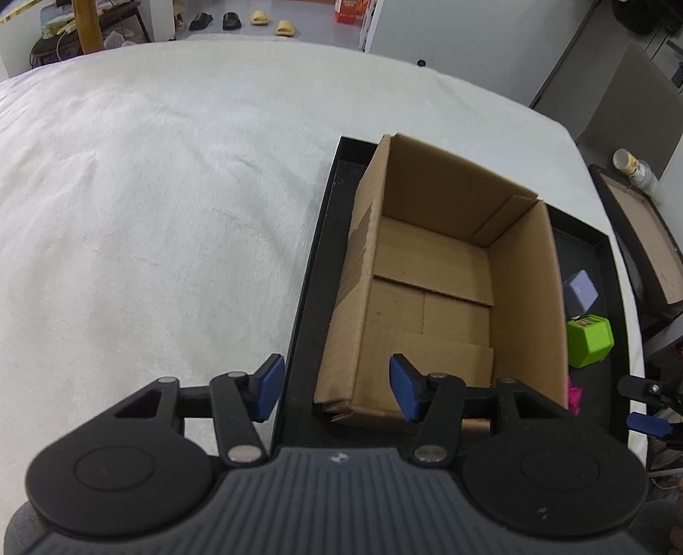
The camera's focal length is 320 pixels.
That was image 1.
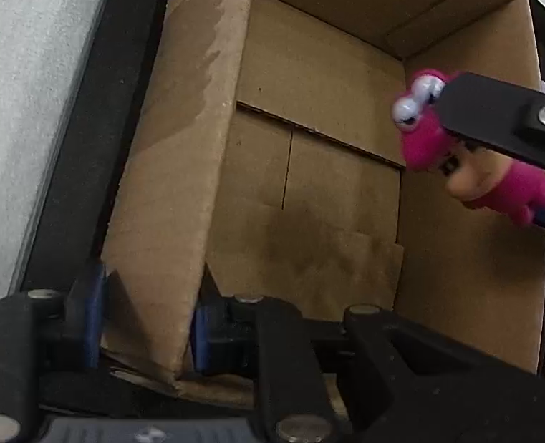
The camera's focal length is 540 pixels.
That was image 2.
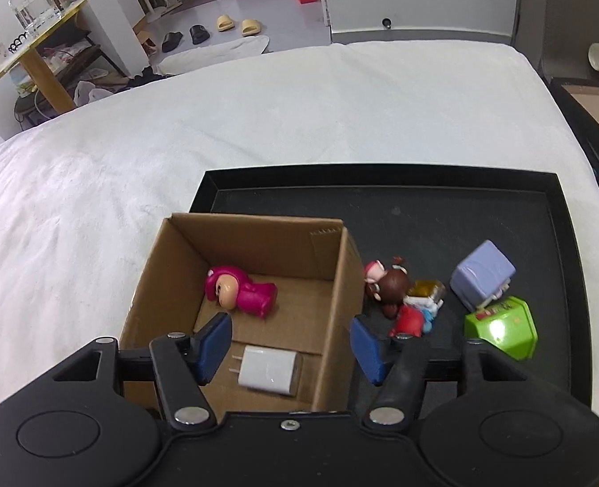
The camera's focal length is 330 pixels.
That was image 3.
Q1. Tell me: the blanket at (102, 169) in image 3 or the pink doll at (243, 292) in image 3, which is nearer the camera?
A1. The pink doll

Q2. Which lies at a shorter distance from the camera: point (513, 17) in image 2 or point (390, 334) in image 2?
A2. Point (390, 334) in image 2

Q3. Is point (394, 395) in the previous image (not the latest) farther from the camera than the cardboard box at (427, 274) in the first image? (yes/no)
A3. No

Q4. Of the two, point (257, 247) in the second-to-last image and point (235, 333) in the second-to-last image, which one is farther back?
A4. Point (257, 247) in the second-to-last image

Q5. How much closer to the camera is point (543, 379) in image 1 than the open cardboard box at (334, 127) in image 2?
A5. 6.7 cm

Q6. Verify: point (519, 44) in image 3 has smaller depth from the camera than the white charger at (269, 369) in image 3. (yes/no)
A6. No

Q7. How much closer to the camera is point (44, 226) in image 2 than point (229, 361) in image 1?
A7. 3.8 cm

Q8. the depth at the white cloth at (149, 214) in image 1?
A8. Approx. 25.8 cm

